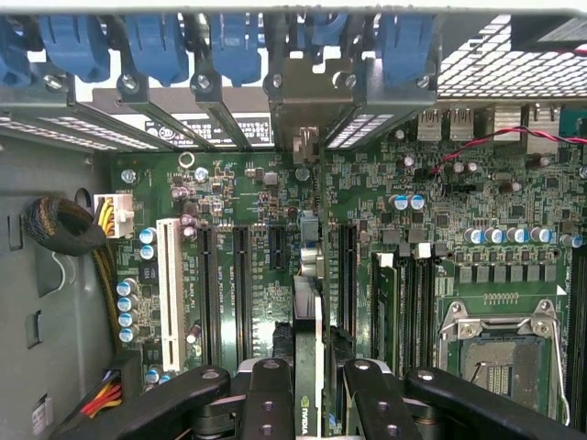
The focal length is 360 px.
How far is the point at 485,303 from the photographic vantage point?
0.717 feet

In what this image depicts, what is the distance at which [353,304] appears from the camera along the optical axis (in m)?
0.215

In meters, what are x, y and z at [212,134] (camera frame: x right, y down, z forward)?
(-0.036, -0.041, 0.164)

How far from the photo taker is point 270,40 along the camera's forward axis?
94mm

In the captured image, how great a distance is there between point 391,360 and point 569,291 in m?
0.119

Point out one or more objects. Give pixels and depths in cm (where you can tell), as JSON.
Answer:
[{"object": "green motherboard", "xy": [257, 266], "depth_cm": 21.4}, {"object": "blue slot latches", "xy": [229, 40], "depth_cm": 8.4}, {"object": "empty silver processor socket", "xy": [500, 353], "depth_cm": 22.1}, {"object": "gpu", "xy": [308, 322]}]

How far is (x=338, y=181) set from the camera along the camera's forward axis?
211mm

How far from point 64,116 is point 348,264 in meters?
0.157

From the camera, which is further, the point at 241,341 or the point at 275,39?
the point at 241,341

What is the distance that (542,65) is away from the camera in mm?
128

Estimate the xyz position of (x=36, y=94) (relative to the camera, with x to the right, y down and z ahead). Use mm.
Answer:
(-70, -35, 98)

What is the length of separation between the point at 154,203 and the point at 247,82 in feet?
0.442

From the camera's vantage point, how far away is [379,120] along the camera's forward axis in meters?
0.125

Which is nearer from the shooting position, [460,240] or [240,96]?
[240,96]

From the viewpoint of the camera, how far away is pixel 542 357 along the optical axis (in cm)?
22.2

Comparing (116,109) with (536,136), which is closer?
(116,109)

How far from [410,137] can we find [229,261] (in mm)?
126

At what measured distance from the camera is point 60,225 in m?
0.150
